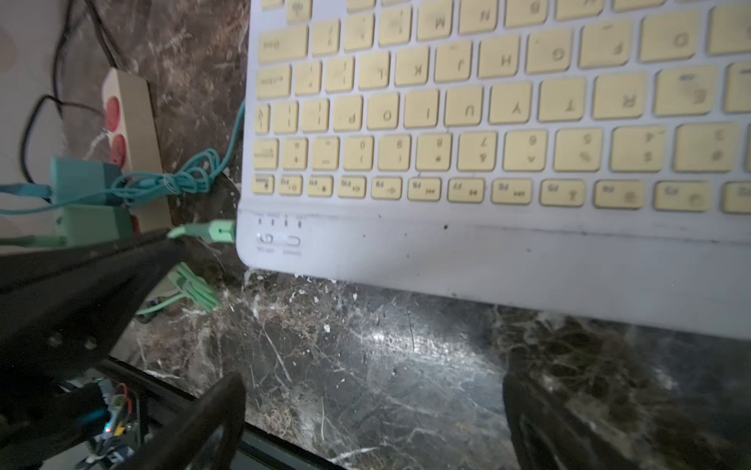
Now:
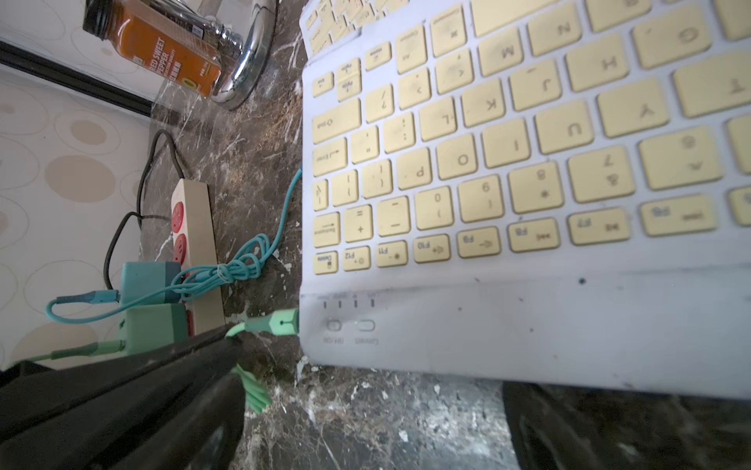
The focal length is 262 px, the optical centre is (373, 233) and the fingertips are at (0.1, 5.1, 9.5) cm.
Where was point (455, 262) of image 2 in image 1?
[367, 201]
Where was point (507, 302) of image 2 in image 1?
[396, 235]
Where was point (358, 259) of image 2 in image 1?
[291, 185]
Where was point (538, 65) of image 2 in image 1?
[459, 44]
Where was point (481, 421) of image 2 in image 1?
[381, 318]
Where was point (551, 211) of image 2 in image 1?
[440, 173]
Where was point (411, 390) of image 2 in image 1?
[336, 297]
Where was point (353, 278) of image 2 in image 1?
[285, 201]
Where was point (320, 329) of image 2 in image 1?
[254, 239]
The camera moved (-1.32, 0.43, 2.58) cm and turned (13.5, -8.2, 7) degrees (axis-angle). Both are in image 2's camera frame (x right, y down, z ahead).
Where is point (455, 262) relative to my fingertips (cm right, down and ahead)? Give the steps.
Match in image 1: (367, 201)
Lens distortion: small
With the camera's turn undone = (367, 201) rotated by (-13.5, 8.2, -7) degrees = (405, 262)
Parallax in x = 405 - 455 = -50 px
Pixels from centre = 405 - 373 = 32 px
Depth = (focal length · move right - pixels from centre · move ahead) / parallax = (262 · (-1.32) - 32 · 2.58) / (-50) = (-345.84 - 82.56) / (-50) = -428.4 / (-50) = 8.6 cm
Right of the camera = (x - centre x) · depth / focal length = (455 - 373) · 8.6 / 262 = 2.7 cm
Down from the camera = (y - centre y) · depth / focal length = (262 - 233) · 8.6 / 262 = 1.0 cm
From the fingertips = (right, down, depth) - fingertips = (2.7, 1.0, 8.6) - (0.1, 5.1, 9.5) = (2.6, -4.1, -0.9) cm
Is that point where the fingertips would close? no
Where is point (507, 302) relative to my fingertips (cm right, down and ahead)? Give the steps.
Match in image 1: (396, 235)
Lens distortion: small
With the camera's turn undone = (396, 235) rotated by (-13.5, 8.2, -7) degrees = (440, 293)
Parallax in x = 440 - 507 = -67 px
Pixels from centre = 440 - 373 = 67 px
Depth = (focal length · move right - pixels from centre · move ahead) / parallax = (262 · (-1.32) - 67 · 2.58) / (-67) = (-345.84 - 172.86) / (-67) = -518.7 / (-67) = 7.7 cm
Right of the camera = (x - centre x) · depth / focal length = (507 - 373) · 7.7 / 262 = 3.9 cm
Down from the camera = (y - centre y) · depth / focal length = (302 - 233) · 7.7 / 262 = 2.0 cm
From the fingertips = (right, down, depth) - fingertips = (3.9, 2.0, 7.7) - (0.1, 5.1, 9.5) = (3.8, -3.1, -1.8) cm
Is that point where the fingertips would close? no
